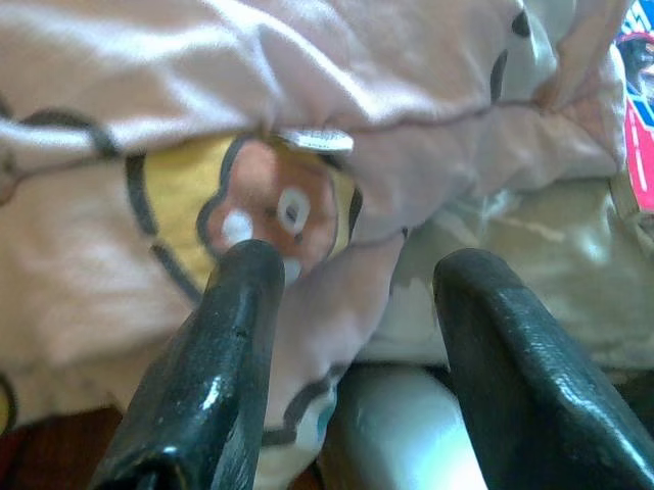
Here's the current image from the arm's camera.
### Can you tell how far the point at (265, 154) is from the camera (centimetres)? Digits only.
11.6

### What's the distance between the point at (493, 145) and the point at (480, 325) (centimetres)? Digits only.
13.1

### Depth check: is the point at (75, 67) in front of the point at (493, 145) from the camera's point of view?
Yep.

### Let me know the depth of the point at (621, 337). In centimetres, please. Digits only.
24.5

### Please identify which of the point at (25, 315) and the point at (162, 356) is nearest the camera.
point at (162, 356)

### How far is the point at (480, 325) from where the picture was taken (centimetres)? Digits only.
7.4

